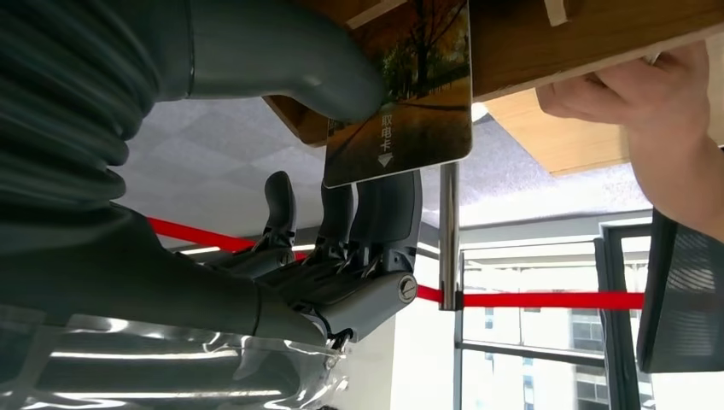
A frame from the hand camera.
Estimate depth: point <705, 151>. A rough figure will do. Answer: 0.29 metres.
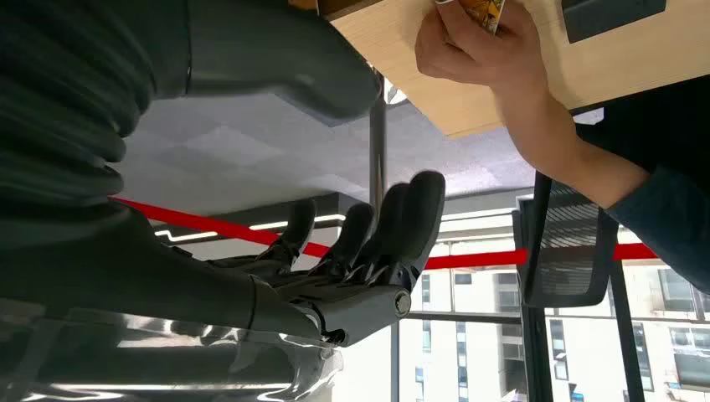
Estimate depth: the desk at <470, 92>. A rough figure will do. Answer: 0.40 metres.
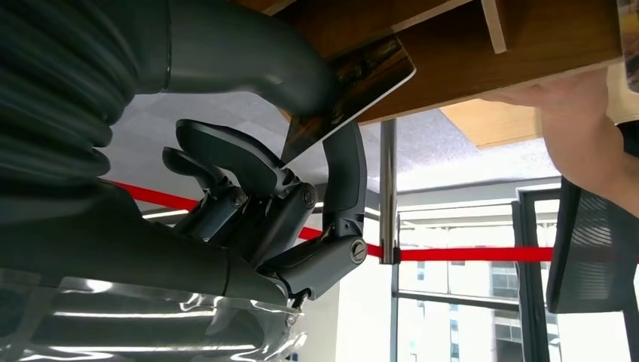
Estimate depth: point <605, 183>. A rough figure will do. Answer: 0.38 metres.
